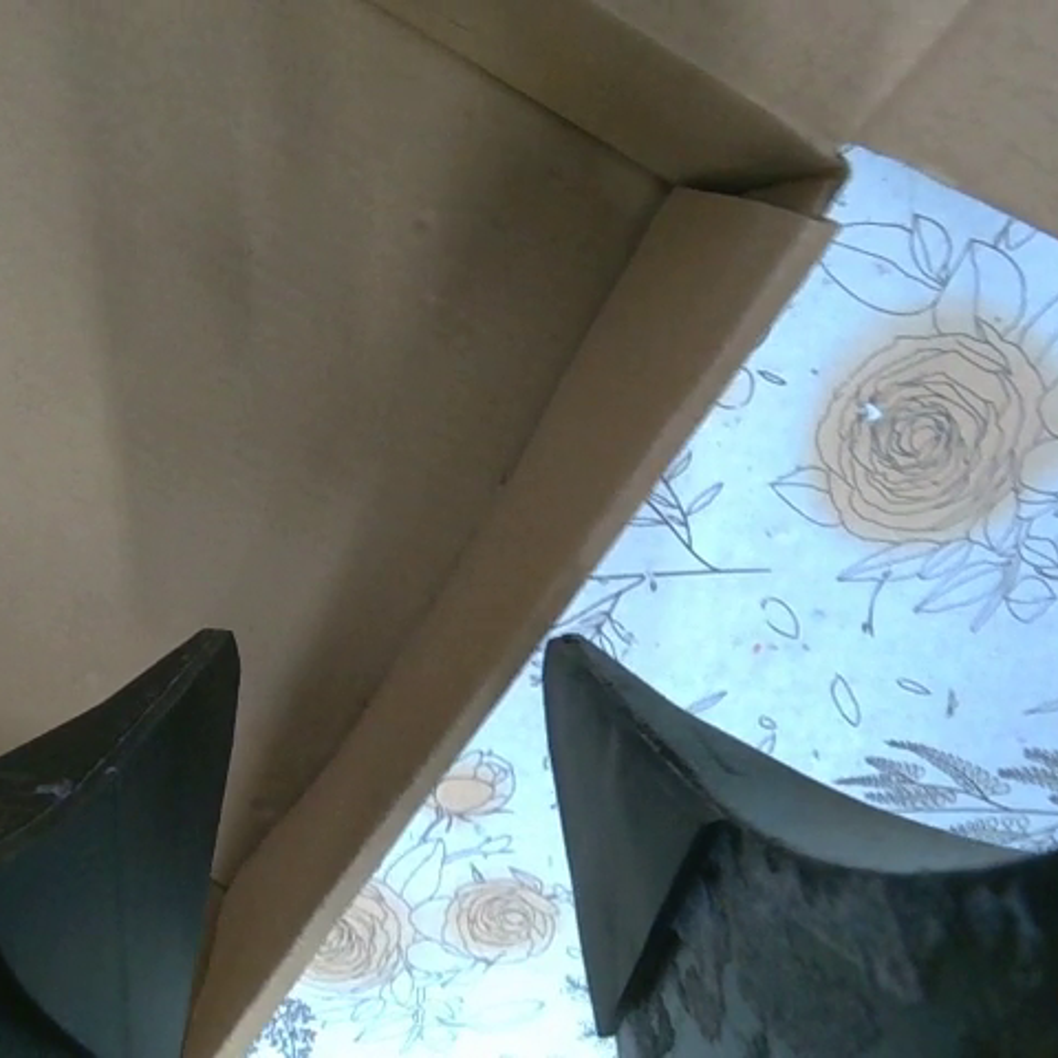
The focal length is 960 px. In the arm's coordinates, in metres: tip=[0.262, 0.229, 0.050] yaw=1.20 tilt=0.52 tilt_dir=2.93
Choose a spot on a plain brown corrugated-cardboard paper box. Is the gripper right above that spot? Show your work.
Plain brown corrugated-cardboard paper box: pixel (38, 331)
Where the gripper would land: (412, 551)
Offset right in the picture ≈ -0.071 m
Offset up in the picture ≈ 0.043 m
Picture right, in the arm's axes = (cos(yaw), sin(yaw)) = (cos(1.20), sin(1.20)) = (0.362, 0.932)
Picture up, in the arm's axes = (-sin(yaw), cos(yaw)) = (-0.932, 0.362)
Move = offset right × picture right + offset up × picture up = -0.071 × (0.362, 0.932) + 0.043 × (-0.932, 0.362) = (-0.066, -0.051) m
Target = tip + move = (0.262, 0.229) + (-0.066, -0.051) = (0.196, 0.178) m
Distance to move = √((-0.066)² + (-0.051)²) = 0.083 m
Lined up (within 0.02 m)? 0.083 ≥ 0.02, so no
